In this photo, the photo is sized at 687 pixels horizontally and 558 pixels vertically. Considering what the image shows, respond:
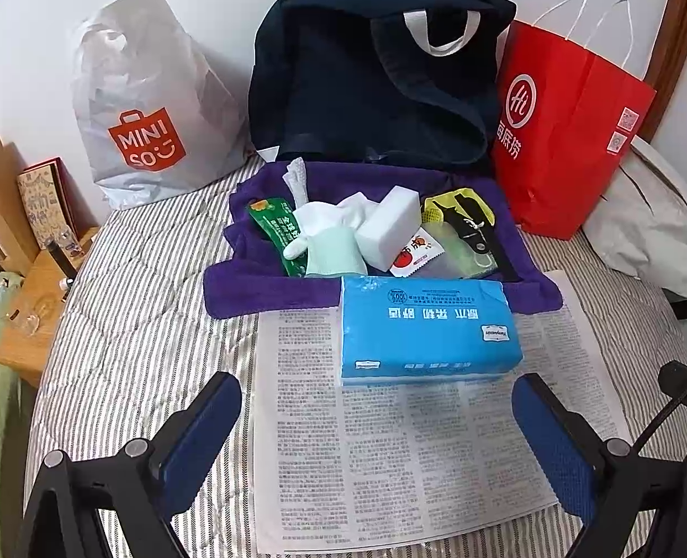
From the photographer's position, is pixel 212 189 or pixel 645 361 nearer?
pixel 645 361

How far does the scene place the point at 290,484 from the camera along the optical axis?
9.15 inches

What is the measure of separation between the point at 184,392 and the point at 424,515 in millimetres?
236

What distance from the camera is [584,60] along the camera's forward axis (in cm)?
24.6

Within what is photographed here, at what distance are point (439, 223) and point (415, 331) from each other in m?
0.175

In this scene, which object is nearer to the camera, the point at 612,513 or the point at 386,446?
the point at 612,513

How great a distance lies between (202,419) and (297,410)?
0.205 meters

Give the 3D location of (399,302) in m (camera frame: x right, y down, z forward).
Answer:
(0.047, 0.019, 0.280)

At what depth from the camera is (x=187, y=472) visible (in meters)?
0.073

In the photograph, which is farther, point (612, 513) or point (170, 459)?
point (170, 459)

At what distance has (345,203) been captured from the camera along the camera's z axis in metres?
0.369

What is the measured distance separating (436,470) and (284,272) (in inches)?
9.46

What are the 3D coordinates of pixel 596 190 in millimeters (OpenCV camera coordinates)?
(341, -123, 355)

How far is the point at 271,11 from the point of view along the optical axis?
1.146ft

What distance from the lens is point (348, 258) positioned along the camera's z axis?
33.9cm

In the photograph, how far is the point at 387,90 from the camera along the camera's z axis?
0.449 metres

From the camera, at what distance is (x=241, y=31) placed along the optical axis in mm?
416

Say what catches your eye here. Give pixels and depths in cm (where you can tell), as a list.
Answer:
- red-and-white sachet (413,253): 36.5 cm
- red paper bag (564,129): 31.1 cm
- pale green glove (326,247): 34.5 cm
- green packet (271,227): 36.9 cm
- grey Nike pouch (653,223): 31.9 cm
- dark navy bag (376,57)
